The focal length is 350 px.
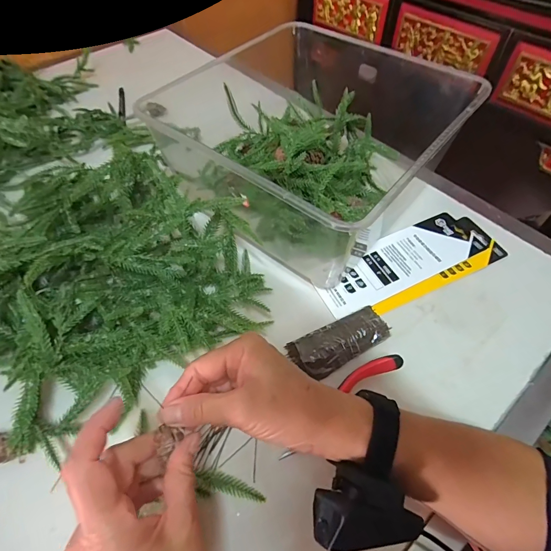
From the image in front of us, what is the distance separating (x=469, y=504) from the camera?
0.24 m

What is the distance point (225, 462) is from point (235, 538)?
0.06 m

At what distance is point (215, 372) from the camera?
0.26 m

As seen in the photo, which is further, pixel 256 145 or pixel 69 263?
pixel 256 145

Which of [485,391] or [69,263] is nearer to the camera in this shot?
[485,391]

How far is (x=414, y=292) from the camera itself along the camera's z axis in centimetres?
41.1

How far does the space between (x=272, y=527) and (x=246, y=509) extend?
0.080ft

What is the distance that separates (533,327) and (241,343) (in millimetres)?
335

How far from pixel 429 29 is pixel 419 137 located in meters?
0.50

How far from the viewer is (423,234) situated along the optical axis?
457mm

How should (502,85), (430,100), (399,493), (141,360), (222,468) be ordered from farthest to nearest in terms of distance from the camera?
1. (502,85)
2. (430,100)
3. (141,360)
4. (222,468)
5. (399,493)

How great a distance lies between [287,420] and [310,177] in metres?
0.30

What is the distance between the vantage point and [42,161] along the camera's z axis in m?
0.56

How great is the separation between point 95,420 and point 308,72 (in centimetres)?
53.2

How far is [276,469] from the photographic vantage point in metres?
0.31

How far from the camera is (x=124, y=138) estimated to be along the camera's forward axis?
1.916ft

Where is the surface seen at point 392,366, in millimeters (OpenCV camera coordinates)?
(114, 88, 341)

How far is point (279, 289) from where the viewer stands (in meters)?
0.42

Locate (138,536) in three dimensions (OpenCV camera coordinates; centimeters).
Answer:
(-7.5, 14.3, 19.2)

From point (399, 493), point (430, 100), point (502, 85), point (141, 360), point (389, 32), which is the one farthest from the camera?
point (389, 32)

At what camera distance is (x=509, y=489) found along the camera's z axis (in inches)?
9.35

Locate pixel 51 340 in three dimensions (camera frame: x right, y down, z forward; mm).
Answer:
(-200, 58, 312)

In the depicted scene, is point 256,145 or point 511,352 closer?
point 511,352
